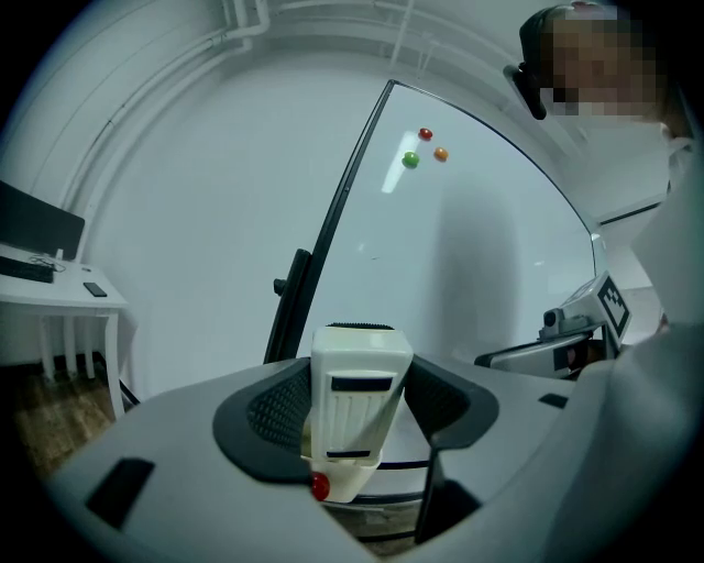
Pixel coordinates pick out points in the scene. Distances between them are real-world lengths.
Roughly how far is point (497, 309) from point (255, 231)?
43.1cm

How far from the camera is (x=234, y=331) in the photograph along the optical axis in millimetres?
207

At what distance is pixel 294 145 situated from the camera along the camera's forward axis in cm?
24.7

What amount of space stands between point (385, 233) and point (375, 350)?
198 mm

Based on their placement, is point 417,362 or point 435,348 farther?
point 435,348

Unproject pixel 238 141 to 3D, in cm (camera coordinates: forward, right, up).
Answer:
(24.1, -23.8, 28.4)

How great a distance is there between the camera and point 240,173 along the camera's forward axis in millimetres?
234

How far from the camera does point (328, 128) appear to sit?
0.257 m

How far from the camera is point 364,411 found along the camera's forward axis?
0.257 ft

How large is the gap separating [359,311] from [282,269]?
0.122 m

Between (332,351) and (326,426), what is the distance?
5.5cm

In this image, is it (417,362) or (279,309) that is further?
(279,309)

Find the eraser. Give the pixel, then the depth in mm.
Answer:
[354,390], 75 mm

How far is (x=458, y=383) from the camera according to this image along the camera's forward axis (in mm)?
52

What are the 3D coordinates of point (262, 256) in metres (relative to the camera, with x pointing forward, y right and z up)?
(0.222, -0.132, 0.032)

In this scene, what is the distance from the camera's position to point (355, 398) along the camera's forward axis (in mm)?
76

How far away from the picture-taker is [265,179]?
0.235m

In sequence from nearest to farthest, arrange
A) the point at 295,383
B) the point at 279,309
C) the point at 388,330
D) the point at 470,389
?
the point at 470,389, the point at 295,383, the point at 388,330, the point at 279,309
